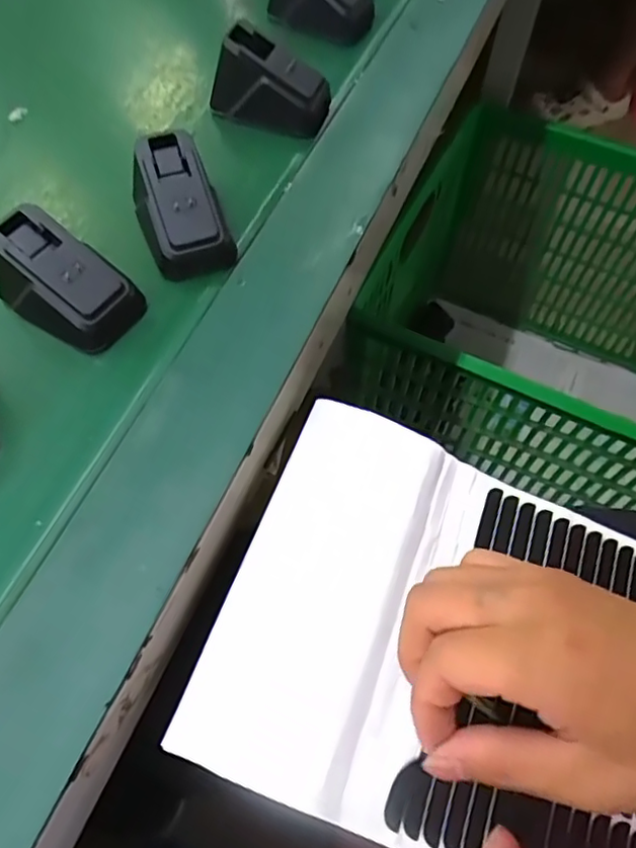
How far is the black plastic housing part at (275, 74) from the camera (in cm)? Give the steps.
Edges: (216, 67), (331, 98)
Physical span ≈ 7.2 cm
Span in pixels = √((331 − 216)² + (98 − 67)²) = 119 px
Focal length ≈ 600 px
Distance from the camera = focal length × physical span ÷ span in pixels = 600 × 7.2 ÷ 119 = 36.3 cm
